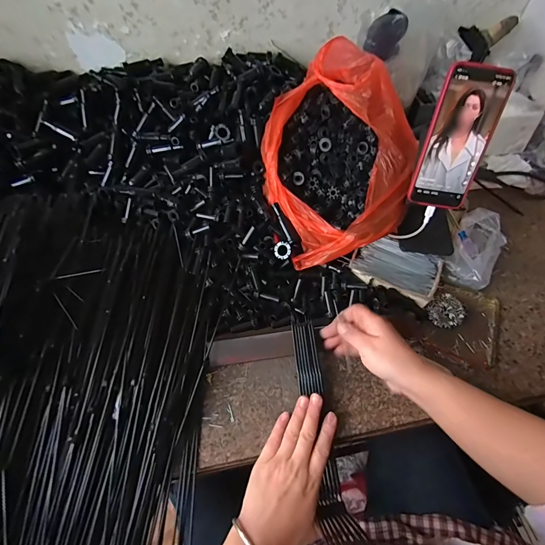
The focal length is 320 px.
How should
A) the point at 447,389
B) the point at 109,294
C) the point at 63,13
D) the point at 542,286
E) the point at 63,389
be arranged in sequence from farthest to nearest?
the point at 63,13 > the point at 542,286 > the point at 109,294 > the point at 63,389 > the point at 447,389

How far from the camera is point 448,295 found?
1.497 feet

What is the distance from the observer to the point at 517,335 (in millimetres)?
436

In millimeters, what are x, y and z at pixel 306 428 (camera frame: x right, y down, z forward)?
(42, 183, 360)

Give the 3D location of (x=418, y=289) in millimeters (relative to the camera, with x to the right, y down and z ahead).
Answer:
(214, 25, 449)

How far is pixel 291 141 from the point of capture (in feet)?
1.613

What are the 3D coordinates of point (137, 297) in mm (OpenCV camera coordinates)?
(-173, 34, 425)

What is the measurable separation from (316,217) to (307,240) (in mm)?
34

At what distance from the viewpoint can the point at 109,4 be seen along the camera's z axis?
547 mm

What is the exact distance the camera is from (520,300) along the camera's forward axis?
1.546 ft

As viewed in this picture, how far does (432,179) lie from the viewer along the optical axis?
1.388 feet

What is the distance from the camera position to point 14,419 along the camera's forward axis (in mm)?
345

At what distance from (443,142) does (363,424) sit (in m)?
0.371

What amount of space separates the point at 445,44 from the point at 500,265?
0.396 metres

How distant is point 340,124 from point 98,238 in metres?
0.390

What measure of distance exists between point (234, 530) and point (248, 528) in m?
0.015

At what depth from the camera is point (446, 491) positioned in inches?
18.27

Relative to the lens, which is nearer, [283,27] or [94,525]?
[94,525]

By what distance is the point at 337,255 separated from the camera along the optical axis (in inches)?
17.67

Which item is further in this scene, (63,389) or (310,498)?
(63,389)

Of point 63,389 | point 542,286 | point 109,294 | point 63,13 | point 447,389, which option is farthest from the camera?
point 63,13

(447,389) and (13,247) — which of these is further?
(13,247)

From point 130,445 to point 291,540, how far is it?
198mm
